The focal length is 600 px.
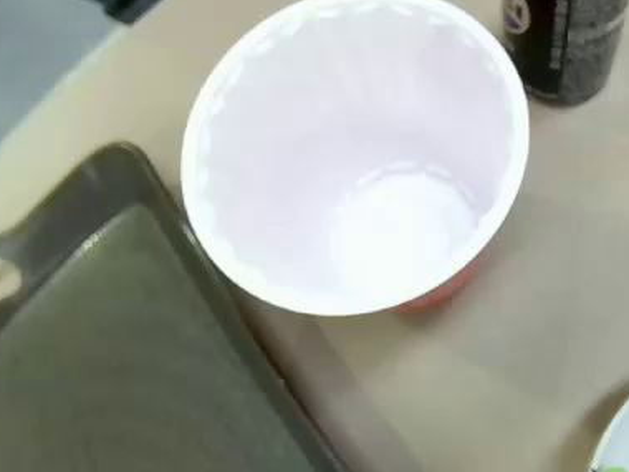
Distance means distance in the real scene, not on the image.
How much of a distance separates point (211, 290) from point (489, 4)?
195 millimetres

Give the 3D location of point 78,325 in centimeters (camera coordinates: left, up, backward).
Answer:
(11.7, -4.2, -27.8)

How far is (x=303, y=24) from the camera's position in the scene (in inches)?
6.37

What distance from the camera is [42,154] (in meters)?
0.310

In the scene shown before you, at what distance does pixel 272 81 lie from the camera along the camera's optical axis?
0.565 feet

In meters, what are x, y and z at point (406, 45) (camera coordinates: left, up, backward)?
(-0.025, 0.054, -0.164)

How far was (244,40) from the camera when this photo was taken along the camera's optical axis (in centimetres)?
16.2

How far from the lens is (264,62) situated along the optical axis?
6.53 inches

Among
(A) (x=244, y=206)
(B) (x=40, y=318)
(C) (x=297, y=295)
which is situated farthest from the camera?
(B) (x=40, y=318)

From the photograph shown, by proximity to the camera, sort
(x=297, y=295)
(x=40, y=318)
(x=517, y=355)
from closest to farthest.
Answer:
(x=297, y=295) < (x=517, y=355) < (x=40, y=318)

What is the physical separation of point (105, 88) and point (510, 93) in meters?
0.244

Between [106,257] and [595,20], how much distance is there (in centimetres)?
23.9

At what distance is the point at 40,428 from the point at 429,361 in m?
0.193

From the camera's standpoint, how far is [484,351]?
23.1 cm

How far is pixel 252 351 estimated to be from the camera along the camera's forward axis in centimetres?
24.9

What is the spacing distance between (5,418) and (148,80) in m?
0.191

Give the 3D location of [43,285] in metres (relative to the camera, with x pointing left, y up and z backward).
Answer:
(0.140, -0.024, -0.288)

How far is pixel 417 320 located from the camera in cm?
24.1

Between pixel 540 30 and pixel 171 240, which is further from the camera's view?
pixel 171 240

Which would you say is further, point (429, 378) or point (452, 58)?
point (429, 378)

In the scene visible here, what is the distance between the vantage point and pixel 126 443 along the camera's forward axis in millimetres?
259

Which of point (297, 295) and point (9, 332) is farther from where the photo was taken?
point (9, 332)

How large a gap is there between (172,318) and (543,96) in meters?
0.194
